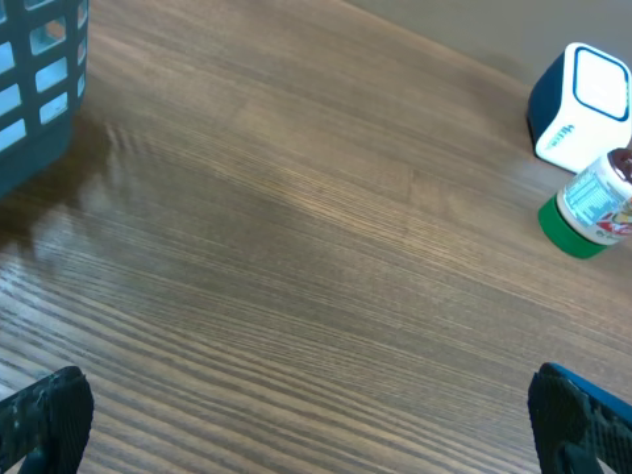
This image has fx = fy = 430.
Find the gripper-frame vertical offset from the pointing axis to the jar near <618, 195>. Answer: down 2.0 in
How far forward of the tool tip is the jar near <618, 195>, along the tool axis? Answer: 10.2 in
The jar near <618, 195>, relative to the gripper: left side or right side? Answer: right
